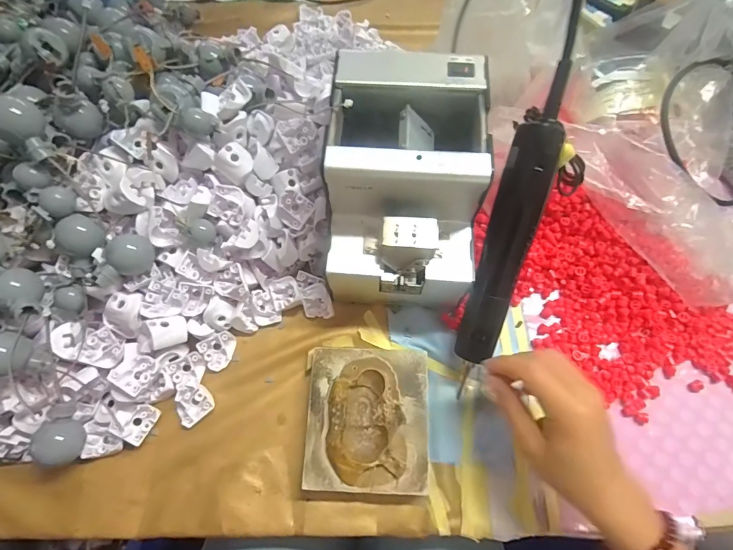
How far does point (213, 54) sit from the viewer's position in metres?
0.41

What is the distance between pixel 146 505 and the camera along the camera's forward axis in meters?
0.34

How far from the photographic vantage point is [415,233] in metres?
0.32

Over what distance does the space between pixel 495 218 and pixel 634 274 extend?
0.603 feet

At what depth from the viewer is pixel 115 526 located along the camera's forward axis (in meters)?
0.33

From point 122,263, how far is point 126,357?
8.4 centimetres

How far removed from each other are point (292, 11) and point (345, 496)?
63.6 cm

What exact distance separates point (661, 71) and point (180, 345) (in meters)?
0.57

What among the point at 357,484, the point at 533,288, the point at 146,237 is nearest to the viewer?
the point at 357,484

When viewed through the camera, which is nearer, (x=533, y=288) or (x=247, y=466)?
(x=247, y=466)

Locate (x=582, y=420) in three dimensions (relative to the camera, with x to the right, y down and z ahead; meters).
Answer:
(0.141, 0.095, 0.257)

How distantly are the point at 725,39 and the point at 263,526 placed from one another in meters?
0.62

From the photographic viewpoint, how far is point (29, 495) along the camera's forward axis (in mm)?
340

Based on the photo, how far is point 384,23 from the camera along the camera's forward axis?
574 mm

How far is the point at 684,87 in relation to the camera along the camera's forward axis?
40.8cm

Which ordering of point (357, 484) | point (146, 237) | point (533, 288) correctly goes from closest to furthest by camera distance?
point (357, 484) < point (146, 237) < point (533, 288)

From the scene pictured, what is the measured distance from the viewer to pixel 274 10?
0.59 meters

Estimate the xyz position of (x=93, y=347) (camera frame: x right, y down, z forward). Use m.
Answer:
(-0.241, 0.064, 0.350)

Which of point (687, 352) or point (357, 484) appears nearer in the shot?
point (357, 484)

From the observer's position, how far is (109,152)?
14.47 inches

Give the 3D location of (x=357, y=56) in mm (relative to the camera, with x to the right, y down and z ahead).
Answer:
(-7, -186, 336)

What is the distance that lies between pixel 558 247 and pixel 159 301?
1.289ft

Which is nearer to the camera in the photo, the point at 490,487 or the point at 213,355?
the point at 490,487
